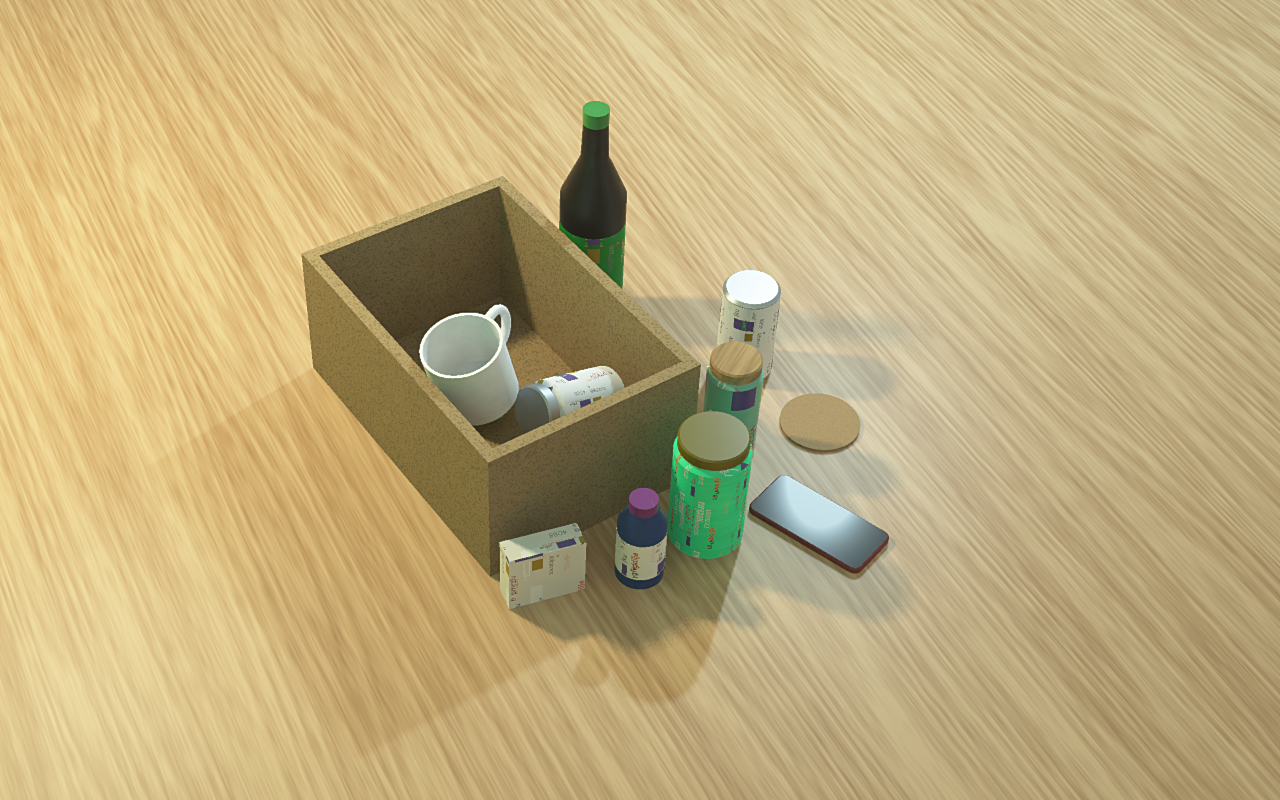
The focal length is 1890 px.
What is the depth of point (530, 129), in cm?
252.7
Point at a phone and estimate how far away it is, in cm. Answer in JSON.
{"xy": [819, 524], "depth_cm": 202.0}
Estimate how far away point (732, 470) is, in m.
1.901
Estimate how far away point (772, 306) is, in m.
2.111
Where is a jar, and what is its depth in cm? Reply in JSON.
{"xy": [735, 383], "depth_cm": 200.4}
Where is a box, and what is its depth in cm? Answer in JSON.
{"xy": [542, 565], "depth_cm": 189.9}
